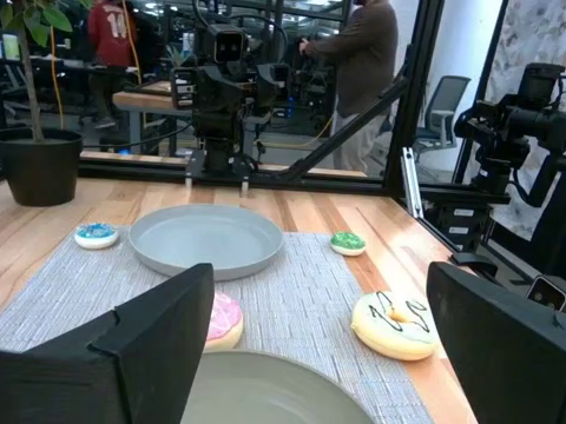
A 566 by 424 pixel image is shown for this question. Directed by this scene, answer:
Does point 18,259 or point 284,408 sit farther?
point 18,259

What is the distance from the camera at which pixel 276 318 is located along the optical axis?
14.98 inches

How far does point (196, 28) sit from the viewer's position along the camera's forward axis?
0.58m

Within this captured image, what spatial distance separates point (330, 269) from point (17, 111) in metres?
4.96

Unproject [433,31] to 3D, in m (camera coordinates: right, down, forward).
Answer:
(0.270, -0.325, 0.682)

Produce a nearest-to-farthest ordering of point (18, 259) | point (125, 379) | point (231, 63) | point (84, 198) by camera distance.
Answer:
point (125, 379)
point (18, 259)
point (231, 63)
point (84, 198)

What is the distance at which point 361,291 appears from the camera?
444mm

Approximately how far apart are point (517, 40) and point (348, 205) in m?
2.33

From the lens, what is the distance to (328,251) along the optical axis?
53.1cm

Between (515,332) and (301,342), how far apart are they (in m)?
0.30

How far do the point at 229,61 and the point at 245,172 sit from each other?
0.23 m

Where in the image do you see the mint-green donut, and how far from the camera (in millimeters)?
(393, 324), 344 millimeters

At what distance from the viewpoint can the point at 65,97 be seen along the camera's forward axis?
143.81 inches

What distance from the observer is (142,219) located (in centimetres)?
51.2

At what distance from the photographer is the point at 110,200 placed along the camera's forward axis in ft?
2.05

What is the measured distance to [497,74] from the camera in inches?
98.61

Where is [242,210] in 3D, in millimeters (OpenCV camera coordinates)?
(-61, -3, 579)

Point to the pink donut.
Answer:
(218, 320)

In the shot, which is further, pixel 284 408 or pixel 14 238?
pixel 14 238
